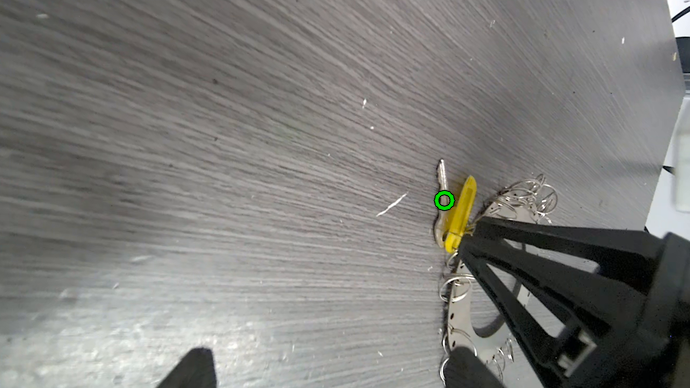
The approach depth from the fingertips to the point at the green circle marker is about 12.6 cm.
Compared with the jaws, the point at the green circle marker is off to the right.
